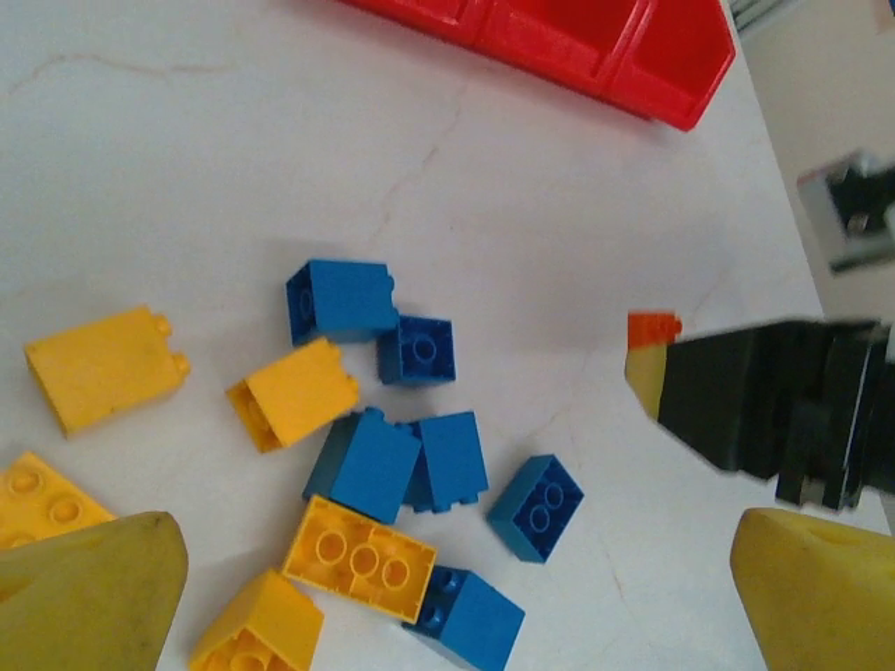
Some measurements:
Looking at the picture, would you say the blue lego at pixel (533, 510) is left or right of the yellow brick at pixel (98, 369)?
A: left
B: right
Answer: B
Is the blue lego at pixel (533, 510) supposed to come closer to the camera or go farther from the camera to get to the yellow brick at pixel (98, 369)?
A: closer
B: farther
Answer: A
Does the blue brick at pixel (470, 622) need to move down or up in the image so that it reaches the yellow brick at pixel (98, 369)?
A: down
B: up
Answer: B
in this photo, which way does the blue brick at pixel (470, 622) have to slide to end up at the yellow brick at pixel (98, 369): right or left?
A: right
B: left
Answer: B
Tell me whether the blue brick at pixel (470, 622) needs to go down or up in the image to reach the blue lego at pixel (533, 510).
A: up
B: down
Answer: A
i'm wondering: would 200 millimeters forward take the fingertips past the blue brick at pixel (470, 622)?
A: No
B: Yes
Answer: B
